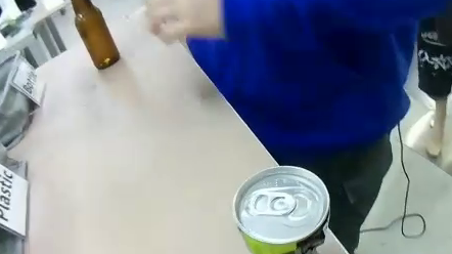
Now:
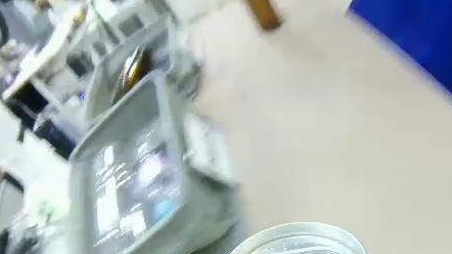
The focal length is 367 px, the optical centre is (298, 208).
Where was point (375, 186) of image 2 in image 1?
[149, 238]
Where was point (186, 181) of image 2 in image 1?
out of view
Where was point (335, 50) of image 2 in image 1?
[156, 87]
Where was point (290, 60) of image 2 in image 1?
[112, 99]
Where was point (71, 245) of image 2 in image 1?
out of view
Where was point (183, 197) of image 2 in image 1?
out of view
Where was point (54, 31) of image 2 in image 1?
out of view
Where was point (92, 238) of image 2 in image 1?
out of view
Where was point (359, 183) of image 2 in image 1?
[134, 235]
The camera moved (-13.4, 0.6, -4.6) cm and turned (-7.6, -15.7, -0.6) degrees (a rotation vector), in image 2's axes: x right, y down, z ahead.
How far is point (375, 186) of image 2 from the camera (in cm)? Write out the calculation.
Same point in image 1: (149, 238)
Lens distortion: too large to triangulate
Estimated depth ≈ 40.6 cm
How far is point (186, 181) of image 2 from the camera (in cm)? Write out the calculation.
Same point in image 1: out of view, so can't triangulate
Estimated depth ≈ 36.1 cm
